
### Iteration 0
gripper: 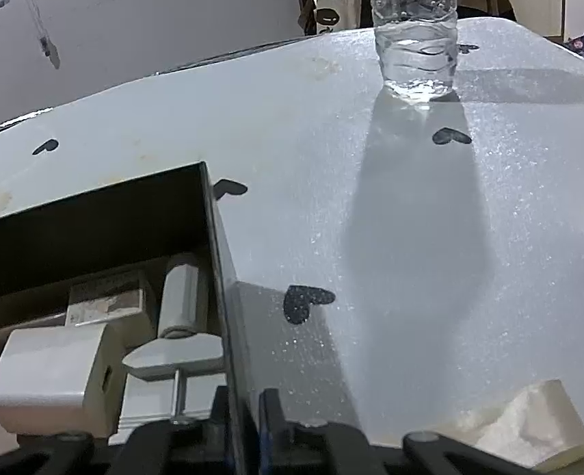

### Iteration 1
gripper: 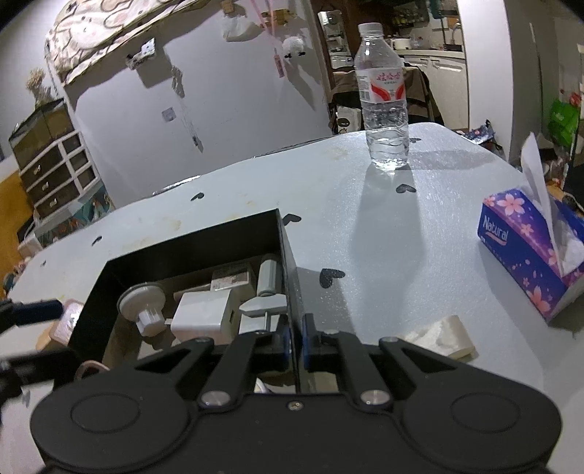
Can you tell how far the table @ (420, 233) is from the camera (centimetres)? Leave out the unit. 26
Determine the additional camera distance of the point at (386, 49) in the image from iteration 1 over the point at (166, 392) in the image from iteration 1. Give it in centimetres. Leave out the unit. 22
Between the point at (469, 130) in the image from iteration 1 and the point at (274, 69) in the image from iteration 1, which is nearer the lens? point at (274, 69) in the image from iteration 1
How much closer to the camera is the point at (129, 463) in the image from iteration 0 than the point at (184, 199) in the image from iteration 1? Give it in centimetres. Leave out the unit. 40
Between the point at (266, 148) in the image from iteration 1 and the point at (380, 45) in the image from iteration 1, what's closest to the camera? point at (380, 45) in the image from iteration 1
